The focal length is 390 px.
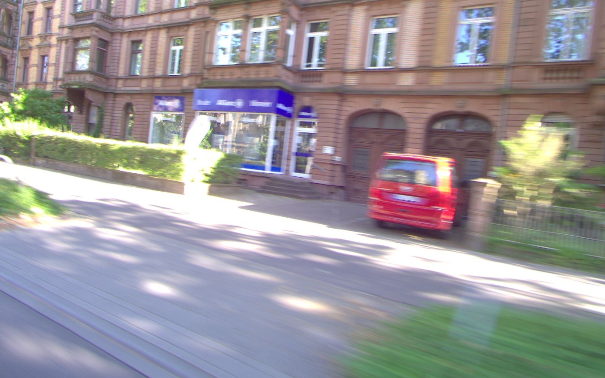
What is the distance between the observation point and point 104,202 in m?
9.68

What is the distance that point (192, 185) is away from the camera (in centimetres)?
1331

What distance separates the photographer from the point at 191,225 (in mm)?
7957

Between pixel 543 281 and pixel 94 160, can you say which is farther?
pixel 94 160

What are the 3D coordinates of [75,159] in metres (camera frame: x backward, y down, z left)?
(-16.57, -1.20, 9.67)

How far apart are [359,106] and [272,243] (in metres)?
10.9

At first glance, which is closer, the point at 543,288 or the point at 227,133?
the point at 543,288

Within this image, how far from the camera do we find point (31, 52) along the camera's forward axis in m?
30.2

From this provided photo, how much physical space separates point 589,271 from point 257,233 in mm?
6385

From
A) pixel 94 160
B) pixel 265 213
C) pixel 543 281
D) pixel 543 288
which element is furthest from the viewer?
pixel 94 160

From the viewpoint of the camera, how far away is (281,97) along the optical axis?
17067 millimetres

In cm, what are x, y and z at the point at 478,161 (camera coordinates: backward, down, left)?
(-1511, -100, -665)

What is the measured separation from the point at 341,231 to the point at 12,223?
656 cm

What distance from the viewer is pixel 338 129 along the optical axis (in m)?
17.2

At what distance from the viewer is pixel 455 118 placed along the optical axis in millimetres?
18389

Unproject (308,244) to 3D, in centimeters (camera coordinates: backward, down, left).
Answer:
(-740, 100, -11)

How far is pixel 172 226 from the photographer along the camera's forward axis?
25.3ft

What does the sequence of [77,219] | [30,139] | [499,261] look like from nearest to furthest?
[77,219], [499,261], [30,139]

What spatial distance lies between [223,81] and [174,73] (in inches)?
217

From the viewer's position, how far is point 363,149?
1737cm

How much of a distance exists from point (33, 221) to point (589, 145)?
49.4ft

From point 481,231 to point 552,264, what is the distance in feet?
4.57

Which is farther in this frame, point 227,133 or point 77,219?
point 227,133
